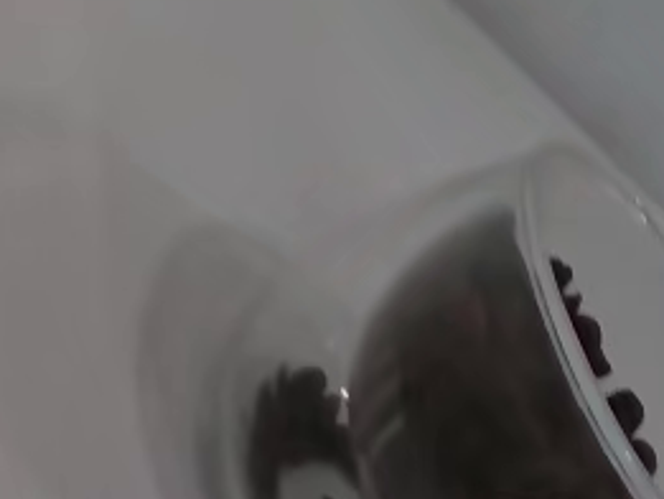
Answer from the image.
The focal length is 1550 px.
Operator: How far away from the viewer does the point at (410, 283) sit?
Robot: Roughly 26.9 centimeters from the viewpoint.
Operator: Let me know how far beyond the point at (34, 344) the point at (298, 428) sits along the viewing direction.
Robot: Just about 4.0 centimeters.
Operator: Is the point at (29, 192) nearer the camera than the point at (484, 123) is?
Robot: Yes.
Operator: depth from camera for the point at (156, 362)
Robot: 27.8 centimeters.
